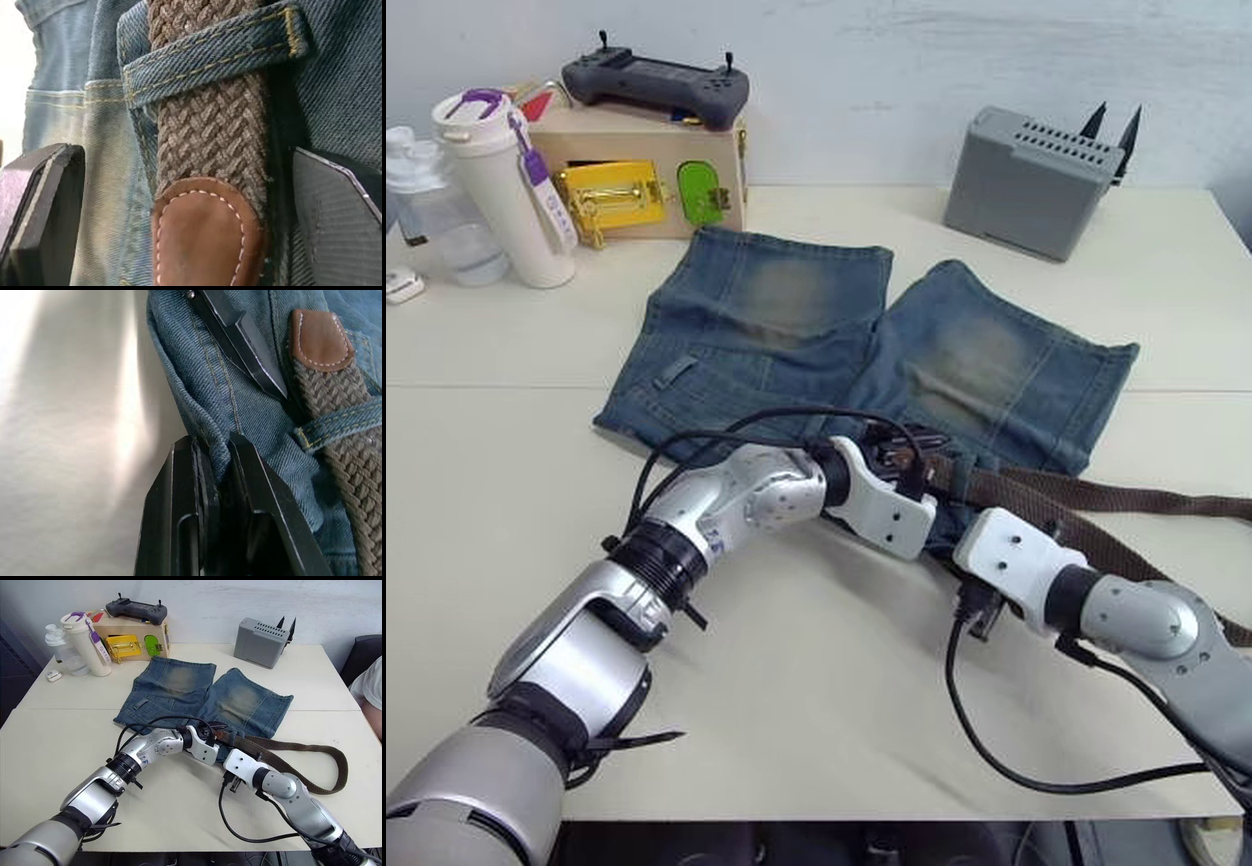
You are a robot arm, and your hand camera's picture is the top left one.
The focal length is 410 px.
Prompt: Farther one, pixel (319,53) or pixel (78,60)? Answer in a sentence.
Response: Pixel (78,60) is further.

Prompt: I need to know which is nearer the camera, the braided belt near (212,127) or pixel (95,82). Tell me briefly.
Response: Should be the braided belt near (212,127).

Prompt: At what distance from the camera does pixel (154,282) appear (meters)? Tell me briefly.
Response: Roughly 0.113 m.

Prompt: Would you say pixel (35,31) sits under 0.5 m away from the camera?
Response: yes

Prompt: Guess how far pixel (229,129) is from the lens. (Unit: meters) Tell me briefly.
Response: Approximately 0.098 m.

Prompt: How far off is pixel (377,40) from whoever took this picture (meters)? Answer in a sentence.
Response: That's 0.090 m.

